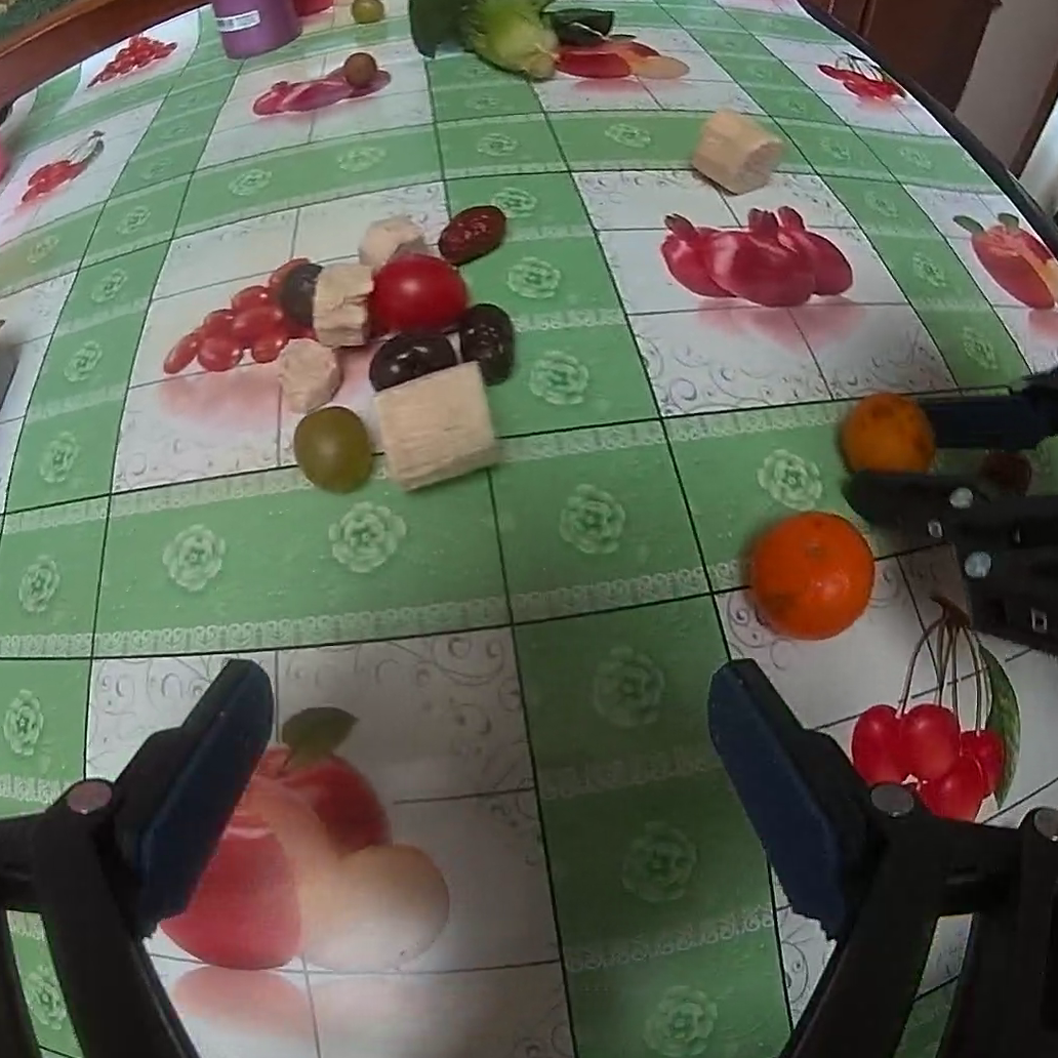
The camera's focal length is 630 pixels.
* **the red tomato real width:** 3 cm
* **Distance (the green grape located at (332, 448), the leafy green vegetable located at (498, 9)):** 30 cm
